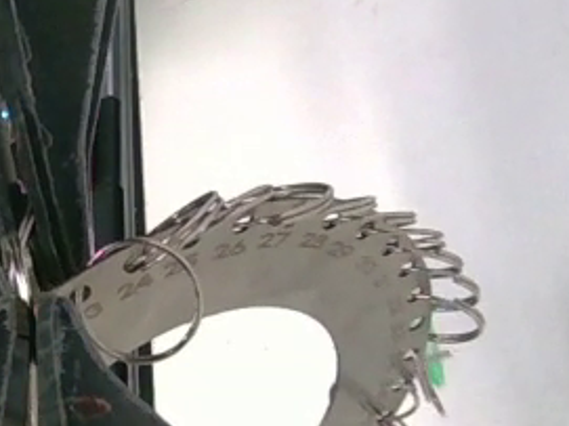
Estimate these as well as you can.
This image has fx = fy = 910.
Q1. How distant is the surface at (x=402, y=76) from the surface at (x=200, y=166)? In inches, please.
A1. Roughly 4.5 in in a straight line.

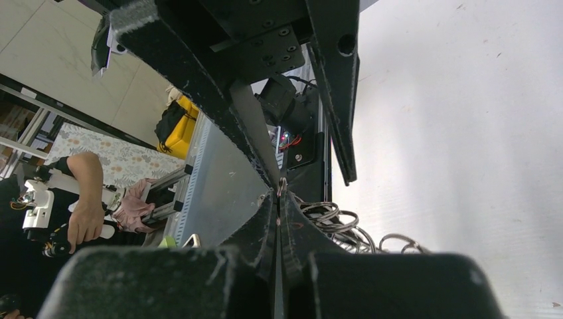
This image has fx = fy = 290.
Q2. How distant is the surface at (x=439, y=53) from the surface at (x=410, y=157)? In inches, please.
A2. Roughly 7.3 in in a straight line.

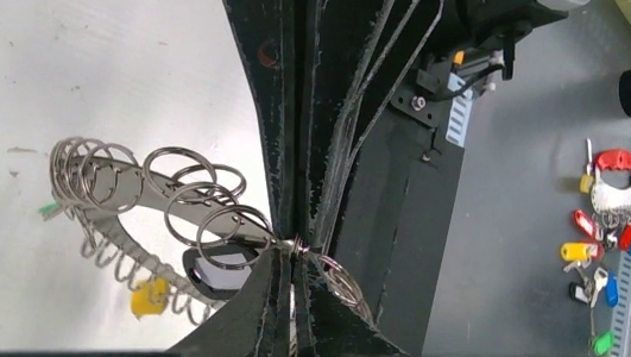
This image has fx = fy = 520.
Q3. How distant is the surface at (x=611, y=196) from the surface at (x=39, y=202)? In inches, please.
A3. Roughly 27.2 in in a straight line.

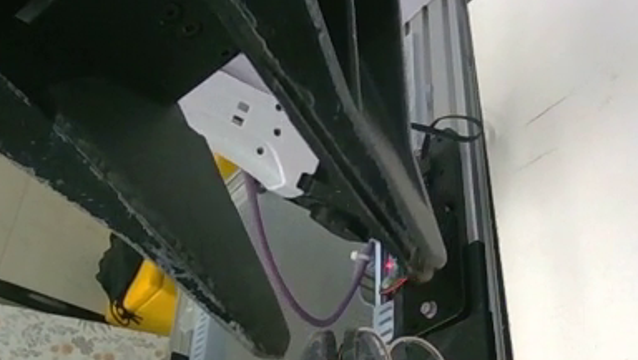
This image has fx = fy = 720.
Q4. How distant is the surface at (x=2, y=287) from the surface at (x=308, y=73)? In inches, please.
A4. Roughly 107.2 in in a straight line.

